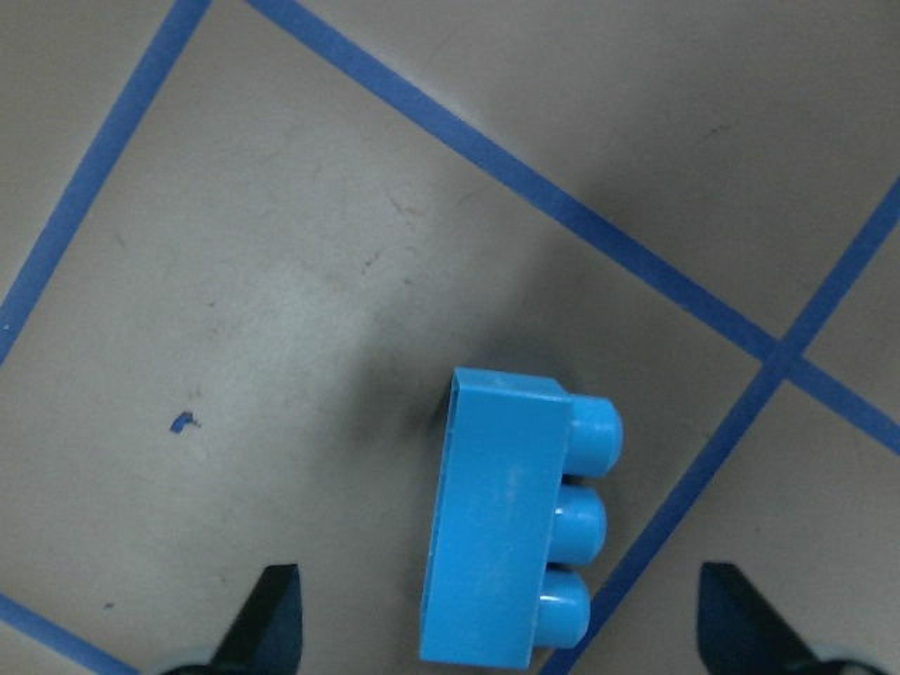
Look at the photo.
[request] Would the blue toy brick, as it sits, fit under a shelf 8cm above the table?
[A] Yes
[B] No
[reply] [A] Yes
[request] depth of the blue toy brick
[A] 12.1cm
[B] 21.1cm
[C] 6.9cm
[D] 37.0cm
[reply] [B] 21.1cm
